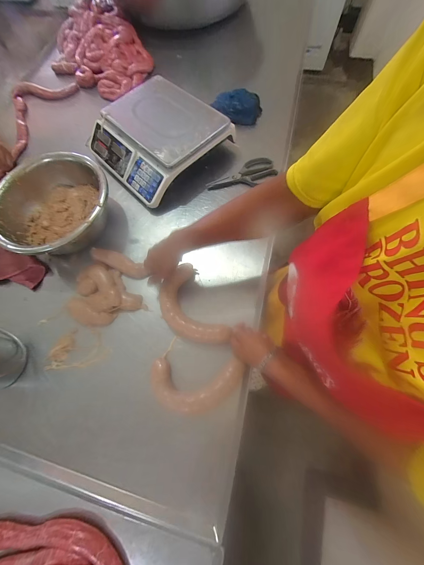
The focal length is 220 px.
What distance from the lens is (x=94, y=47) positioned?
799mm

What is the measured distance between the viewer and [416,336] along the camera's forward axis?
17.6cm

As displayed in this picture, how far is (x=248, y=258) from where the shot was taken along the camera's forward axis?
1.787ft

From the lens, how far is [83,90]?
816 millimetres

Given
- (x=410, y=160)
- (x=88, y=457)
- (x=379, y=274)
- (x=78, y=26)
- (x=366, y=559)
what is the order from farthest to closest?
(x=78, y=26), (x=366, y=559), (x=88, y=457), (x=379, y=274), (x=410, y=160)

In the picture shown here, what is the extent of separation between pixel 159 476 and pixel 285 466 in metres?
1.015

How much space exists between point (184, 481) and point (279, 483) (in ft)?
3.337

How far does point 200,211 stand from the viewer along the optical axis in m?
0.606

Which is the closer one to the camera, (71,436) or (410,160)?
(410,160)

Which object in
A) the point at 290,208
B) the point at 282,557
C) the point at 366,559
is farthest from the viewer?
the point at 282,557

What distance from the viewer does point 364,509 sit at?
2.643 ft

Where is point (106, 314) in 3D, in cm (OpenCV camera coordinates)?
(-24.9, 7.5, 50.8)

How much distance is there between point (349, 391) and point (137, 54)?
1220 millimetres

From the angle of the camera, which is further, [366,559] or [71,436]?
[366,559]

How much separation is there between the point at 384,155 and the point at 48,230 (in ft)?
2.221

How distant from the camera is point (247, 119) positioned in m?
0.719

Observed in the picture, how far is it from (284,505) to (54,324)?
1.343m

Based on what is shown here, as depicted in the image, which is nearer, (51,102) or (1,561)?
(1,561)

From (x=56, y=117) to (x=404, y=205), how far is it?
1311 millimetres

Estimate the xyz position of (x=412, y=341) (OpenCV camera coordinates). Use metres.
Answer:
(0.168, 0.049, 0.180)

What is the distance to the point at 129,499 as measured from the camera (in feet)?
1.292

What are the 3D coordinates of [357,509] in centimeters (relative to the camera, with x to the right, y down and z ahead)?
(55.6, 86.9, 82.1)

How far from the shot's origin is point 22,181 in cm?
54.5
